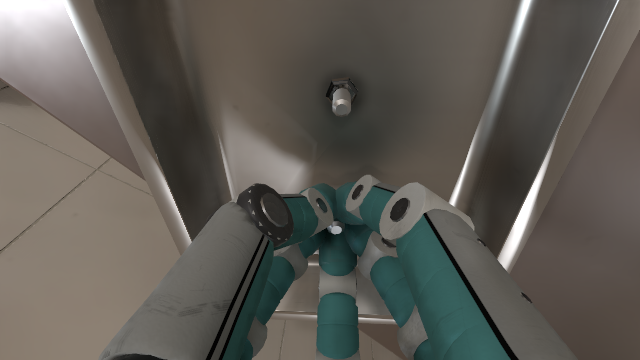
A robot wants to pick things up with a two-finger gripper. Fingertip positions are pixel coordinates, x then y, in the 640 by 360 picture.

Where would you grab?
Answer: [[303, 91], [380, 89]]

